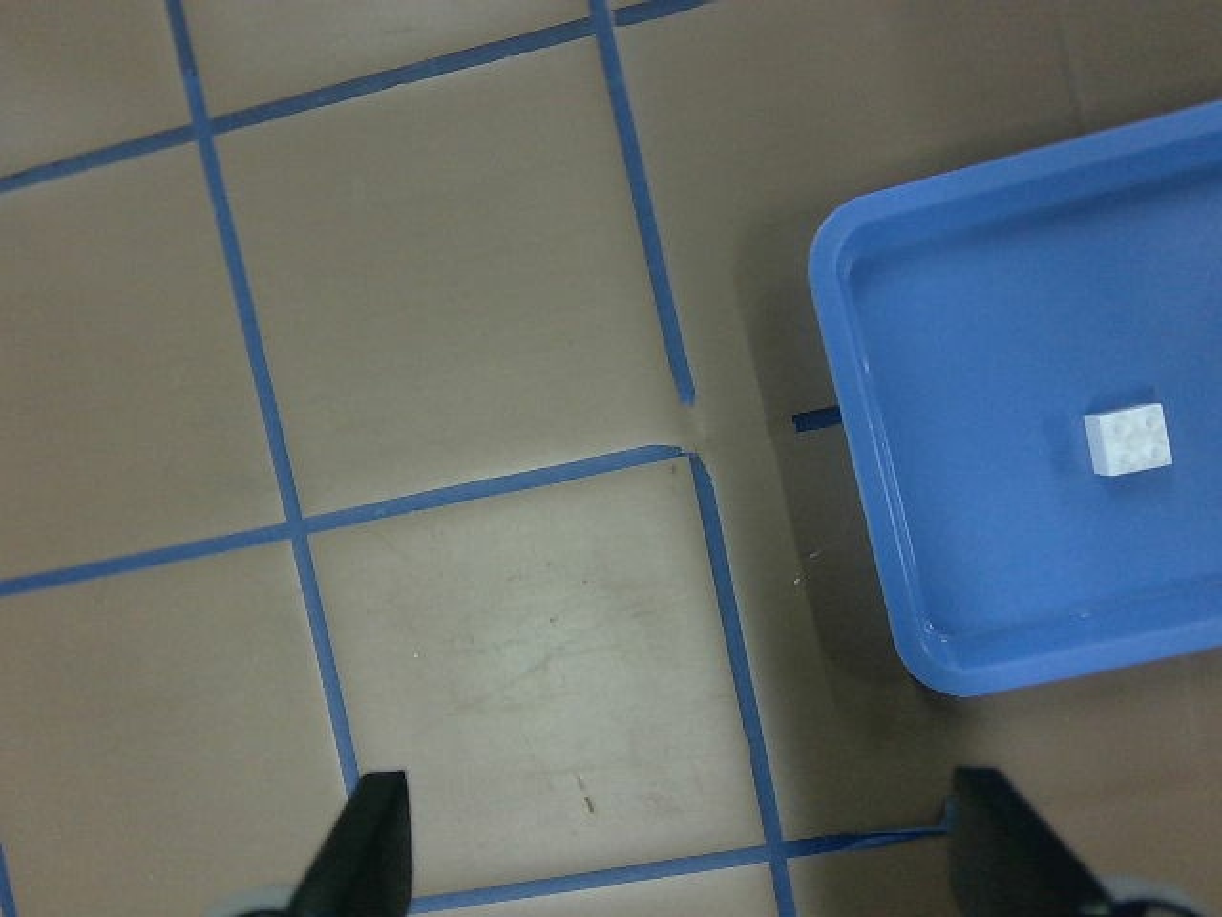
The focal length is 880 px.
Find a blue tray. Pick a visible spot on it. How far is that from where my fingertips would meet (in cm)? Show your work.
Where the fingertips would meet: at (684, 779), depth ≈ 16.0 cm
Blue tray: at (1012, 297), depth ≈ 47.8 cm
Forward = object depth - fingertip depth = 47.8 - 16.0 = 31.8 cm
Right of the fingertips ≈ 20.1 cm
Down from the fingertips ≈ -14.5 cm
Total distance = sqrt(forward^2 + right^2 + down^2) = sqrt(31.8^2 + 20.1^2 + (-14.5)^2) = 40.3 cm
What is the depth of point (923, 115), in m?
0.479
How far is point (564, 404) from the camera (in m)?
0.506
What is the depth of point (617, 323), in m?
0.500
